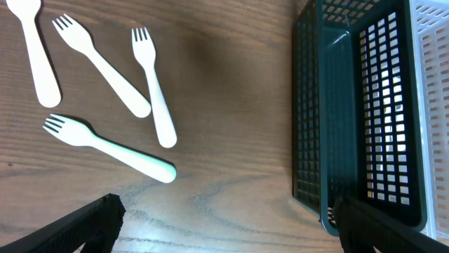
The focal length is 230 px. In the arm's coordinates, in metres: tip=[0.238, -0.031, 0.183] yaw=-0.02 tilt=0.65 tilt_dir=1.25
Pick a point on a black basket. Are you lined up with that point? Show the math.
Black basket: pixel (358, 158)
Spot straight below the gripper: (191, 178)
Error right in the picture ≈ 0.236 m
Error up in the picture ≈ 0.027 m
Picture right, in the arm's axes = (cos(yaw), sin(yaw)) = (cos(-0.02), sin(-0.02)) = (1.000, -0.020)
Picture up, in the arm's axes = (-sin(yaw), cos(yaw)) = (0.020, 1.000)
Move = error right * picture right + error up * picture up = 0.236 * (1.000, -0.020) + 0.027 * (0.020, 1.000) = (0.237, 0.022) m
New position = tip + move = (0.238, -0.031) + (0.237, 0.022) = (0.475, -0.009) m
Length of the move = sqrt(0.237^2 + 0.022^2) = 0.238 m
Lined up (within 0.02 m)? 0.238 >= 0.02, so no
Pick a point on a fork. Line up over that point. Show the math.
Fork: pixel (67, 129)
Spot straight below the gripper: (191, 178)
Error right in the picture ≈ -0.140 m
Error up in the picture ≈ 0.054 m
Picture right, in the arm's axes = (cos(yaw), sin(yaw)) = (cos(-0.02), sin(-0.02)) = (1.000, -0.020)
Picture up, in the arm's axes = (-sin(yaw), cos(yaw)) = (0.020, 1.000)
Move = error right * picture right + error up * picture up = -0.140 * (1.000, -0.020) + 0.054 * (0.020, 1.000) = (-0.139, 0.057) m
New position = tip + move = (0.238, -0.031) + (-0.139, 0.057) = (0.099, 0.026) m
Length of the move = sqrt((-0.139)^2 + 0.057^2) = 0.150 m
Already lined up (within 0.02 m)? 0.150 >= 0.02, so no
